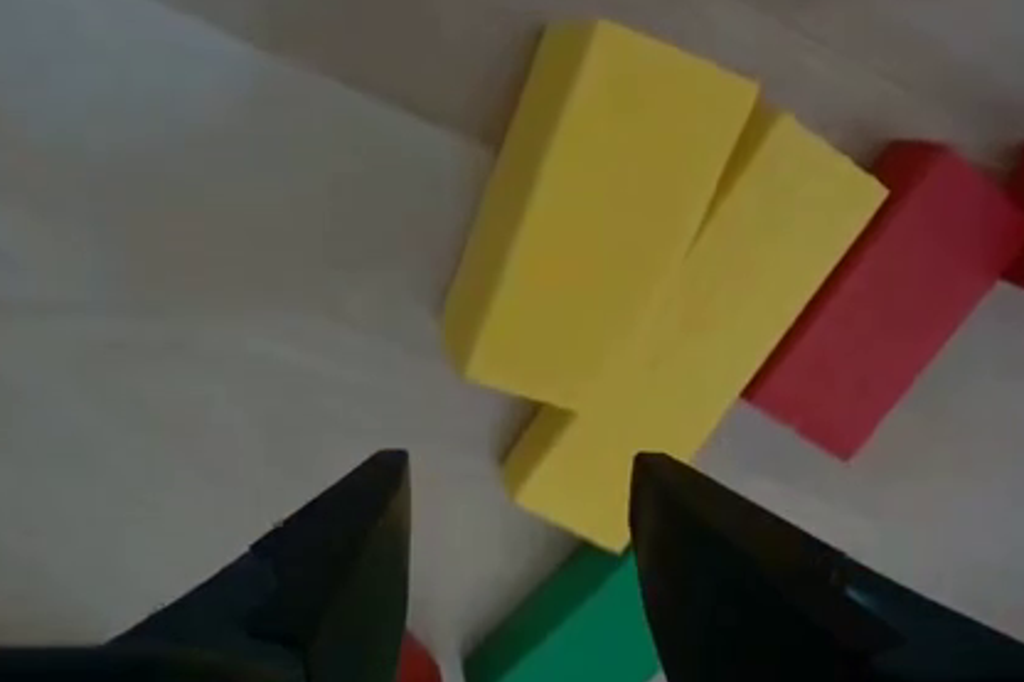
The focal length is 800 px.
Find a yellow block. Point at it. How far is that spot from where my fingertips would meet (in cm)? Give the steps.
Where the fingertips would meet: at (523, 479), depth: about 10.9 cm
Yellow block: at (633, 109), depth: about 12.1 cm
Forward = object depth - fingertip depth = 12.1 - 10.9 = 1.2 cm
Right of the fingertips: about 1.8 cm
Down from the fingertips: about -5.4 cm
Distance = sqrt(forward^2 + right^2 + down^2) = sqrt(1.2^2 + 1.8^2 + (-5.4)^2) = 5.8 cm
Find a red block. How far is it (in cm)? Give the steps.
Location: (936, 249)
Edges: (797, 433), (973, 168)
Apparent size = sqrt((973 - 797)^2 + (433 - 168)^2) = 318 px
True size: about 6.0 cm
Distance from the camera = focal length * true size / apparent size = 800 * 6.0 / 318 = 15.1 cm
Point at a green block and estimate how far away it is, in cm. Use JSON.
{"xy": [564, 661], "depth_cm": 17.5}
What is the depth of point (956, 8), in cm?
15.1
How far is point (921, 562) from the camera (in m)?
0.194
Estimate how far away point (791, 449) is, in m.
0.179
